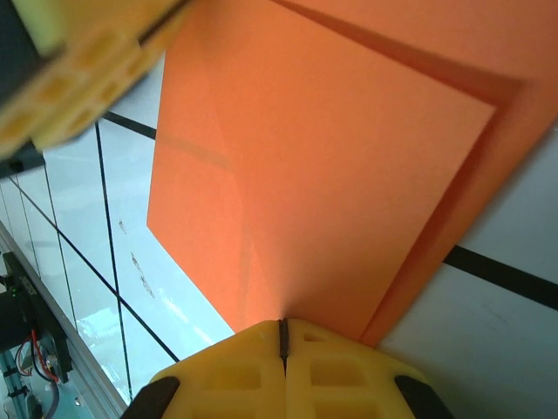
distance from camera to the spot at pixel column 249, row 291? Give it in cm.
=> Around 10.2 cm.
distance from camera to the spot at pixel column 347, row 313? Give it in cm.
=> Around 7.8 cm.
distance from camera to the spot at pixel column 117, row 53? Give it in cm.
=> Around 7.0 cm.
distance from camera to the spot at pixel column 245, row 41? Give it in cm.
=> Around 7.9 cm.
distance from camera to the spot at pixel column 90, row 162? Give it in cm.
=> Around 16.8 cm.
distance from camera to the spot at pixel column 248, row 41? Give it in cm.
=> Around 7.8 cm.
